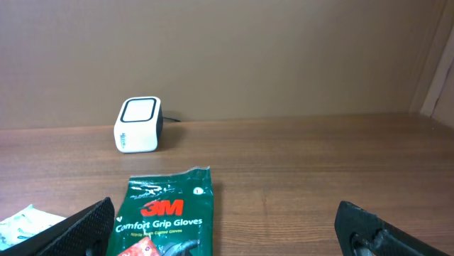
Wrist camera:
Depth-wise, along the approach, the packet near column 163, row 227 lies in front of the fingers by 0.140 m.
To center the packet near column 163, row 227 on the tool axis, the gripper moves 0.079 m left and 0.166 m down.
